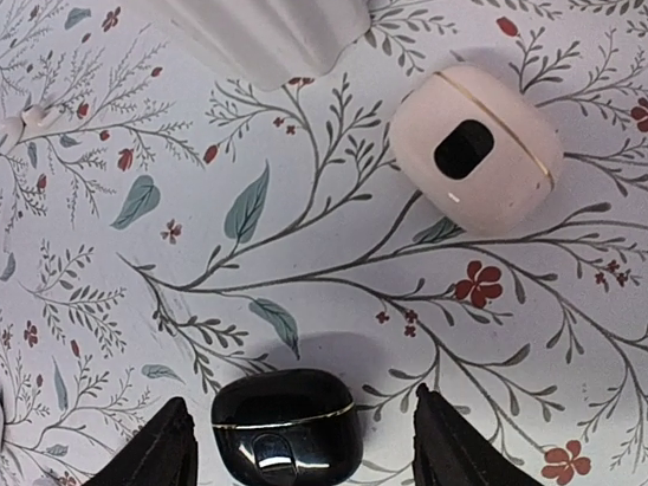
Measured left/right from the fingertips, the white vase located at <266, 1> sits 1.0 centimeters left.
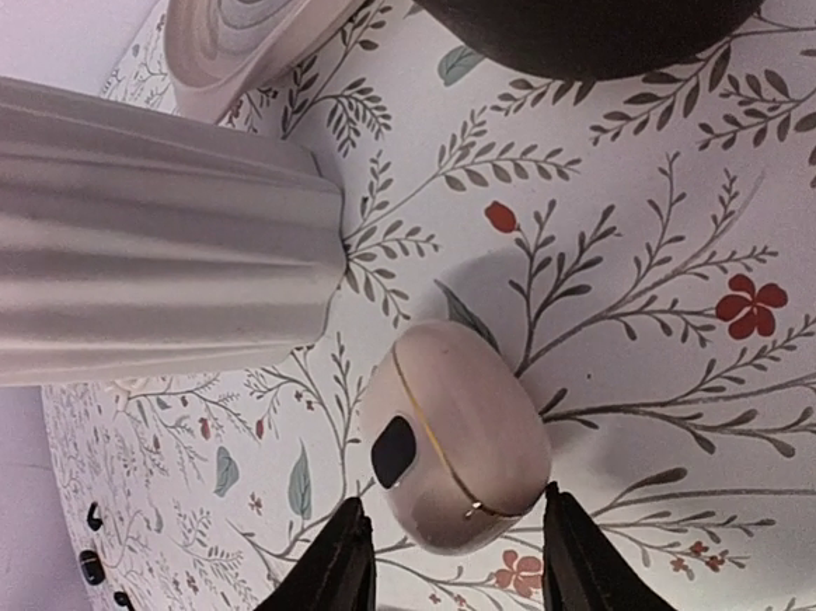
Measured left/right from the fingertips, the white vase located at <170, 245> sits 6.6 centimeters left.
